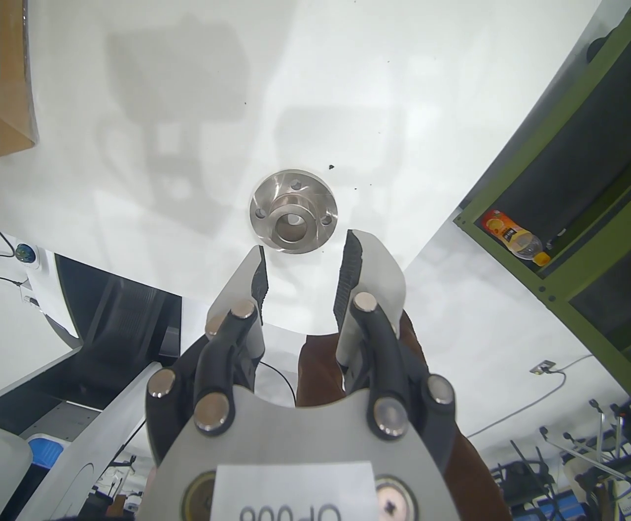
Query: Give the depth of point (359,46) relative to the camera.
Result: Approximately 10.8 centimeters
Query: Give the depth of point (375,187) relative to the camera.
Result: Approximately 14.4 centimeters
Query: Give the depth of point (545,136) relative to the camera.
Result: Approximately 53.3 centimeters
